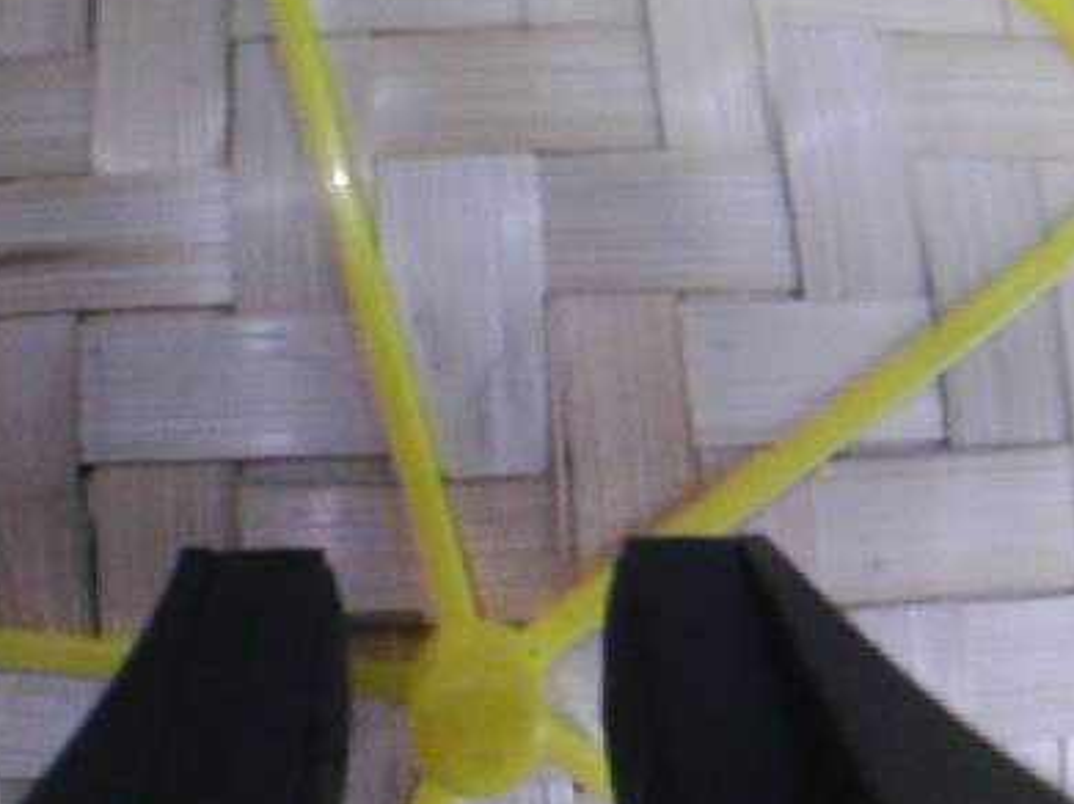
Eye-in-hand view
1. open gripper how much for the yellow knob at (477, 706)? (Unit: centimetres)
1.3 centimetres
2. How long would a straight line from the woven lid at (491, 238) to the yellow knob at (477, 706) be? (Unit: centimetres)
4.9 centimetres
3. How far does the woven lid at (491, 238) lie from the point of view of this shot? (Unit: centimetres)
14.7 centimetres
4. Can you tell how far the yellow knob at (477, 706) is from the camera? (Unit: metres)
0.136 metres
